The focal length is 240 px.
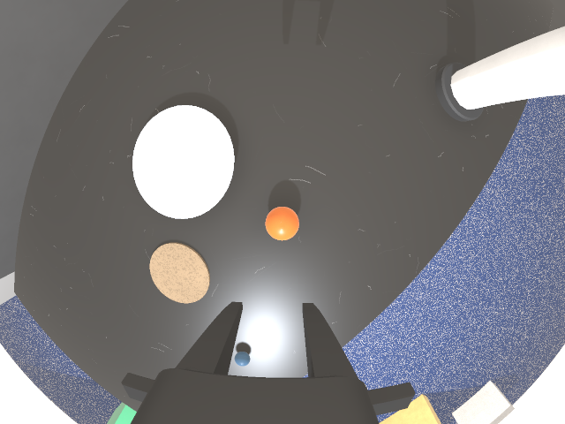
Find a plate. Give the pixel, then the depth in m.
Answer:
(183, 162), 0.287 m

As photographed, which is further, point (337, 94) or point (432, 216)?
point (432, 216)

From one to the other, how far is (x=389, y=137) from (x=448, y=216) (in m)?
0.150

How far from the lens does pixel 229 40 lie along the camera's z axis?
0.850 feet

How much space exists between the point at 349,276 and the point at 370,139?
18.7 cm

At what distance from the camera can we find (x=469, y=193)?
295 mm

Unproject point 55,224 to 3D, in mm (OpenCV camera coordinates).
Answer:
(-424, 24, 310)

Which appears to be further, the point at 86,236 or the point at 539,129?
the point at 539,129

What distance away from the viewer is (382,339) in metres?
1.119

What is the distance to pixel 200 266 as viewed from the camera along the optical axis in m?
0.313

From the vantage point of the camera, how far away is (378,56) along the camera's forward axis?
0.857 feet

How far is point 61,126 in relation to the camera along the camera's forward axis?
0.277 meters

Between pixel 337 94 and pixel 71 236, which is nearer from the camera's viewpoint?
pixel 337 94

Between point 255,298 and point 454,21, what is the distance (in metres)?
0.551

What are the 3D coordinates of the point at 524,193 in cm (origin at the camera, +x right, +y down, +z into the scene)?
(149.7, -11.7, 95.5)

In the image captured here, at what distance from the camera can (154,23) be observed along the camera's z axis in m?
0.249

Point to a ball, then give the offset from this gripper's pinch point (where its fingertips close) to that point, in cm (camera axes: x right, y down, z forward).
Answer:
(282, 223), offset (0.5, -3.4, 15.0)

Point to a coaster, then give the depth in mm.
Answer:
(179,272), 316 mm

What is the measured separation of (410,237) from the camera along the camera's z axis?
0.308 meters

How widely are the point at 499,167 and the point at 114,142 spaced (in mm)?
1578
